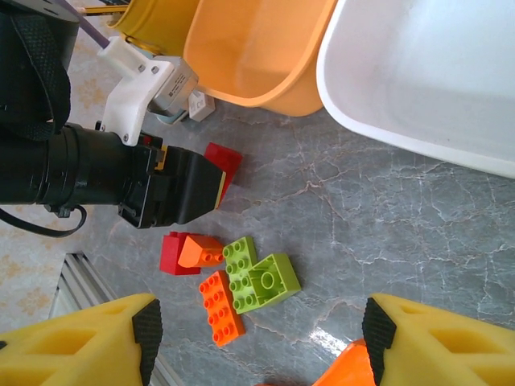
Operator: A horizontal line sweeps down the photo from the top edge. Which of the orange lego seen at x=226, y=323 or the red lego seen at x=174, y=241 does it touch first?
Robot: The red lego
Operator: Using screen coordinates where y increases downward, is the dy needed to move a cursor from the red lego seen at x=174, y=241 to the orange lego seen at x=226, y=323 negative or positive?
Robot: Positive
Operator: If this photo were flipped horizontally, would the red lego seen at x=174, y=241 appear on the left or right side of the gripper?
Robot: Right
